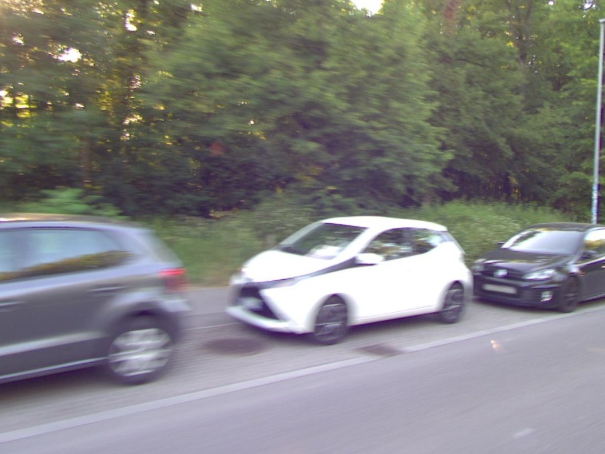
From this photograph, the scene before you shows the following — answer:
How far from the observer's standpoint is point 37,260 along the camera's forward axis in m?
4.94

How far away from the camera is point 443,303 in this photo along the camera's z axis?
8.10m

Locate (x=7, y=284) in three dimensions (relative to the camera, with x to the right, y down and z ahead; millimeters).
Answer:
(-2279, 426, 4461)

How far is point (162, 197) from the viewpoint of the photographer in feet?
65.3

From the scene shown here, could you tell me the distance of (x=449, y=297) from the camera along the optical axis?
817cm

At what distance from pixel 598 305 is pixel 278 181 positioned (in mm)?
15506

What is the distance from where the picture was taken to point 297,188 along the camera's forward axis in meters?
13.0

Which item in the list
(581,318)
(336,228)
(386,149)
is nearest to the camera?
(336,228)

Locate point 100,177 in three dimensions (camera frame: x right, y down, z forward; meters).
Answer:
(-6.55, -1.56, 18.56)

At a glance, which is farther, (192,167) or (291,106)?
(192,167)

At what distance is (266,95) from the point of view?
458 inches

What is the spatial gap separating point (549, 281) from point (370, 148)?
5.32 m

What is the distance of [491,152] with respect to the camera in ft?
75.9

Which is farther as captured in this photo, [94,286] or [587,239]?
[587,239]

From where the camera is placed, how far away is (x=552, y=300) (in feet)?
30.5

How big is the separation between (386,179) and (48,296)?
35.1 ft

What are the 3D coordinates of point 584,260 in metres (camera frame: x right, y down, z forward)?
(4.89, 0.55, 9.68)

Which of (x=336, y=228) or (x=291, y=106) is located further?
(x=291, y=106)

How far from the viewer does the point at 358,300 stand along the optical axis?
23.2ft

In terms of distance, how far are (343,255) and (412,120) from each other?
29.0 feet

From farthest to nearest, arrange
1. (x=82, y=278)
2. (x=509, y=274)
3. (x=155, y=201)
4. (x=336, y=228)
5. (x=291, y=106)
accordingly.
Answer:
1. (x=155, y=201)
2. (x=291, y=106)
3. (x=509, y=274)
4. (x=336, y=228)
5. (x=82, y=278)

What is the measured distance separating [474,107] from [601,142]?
197 inches

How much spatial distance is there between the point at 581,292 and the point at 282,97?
6.76m
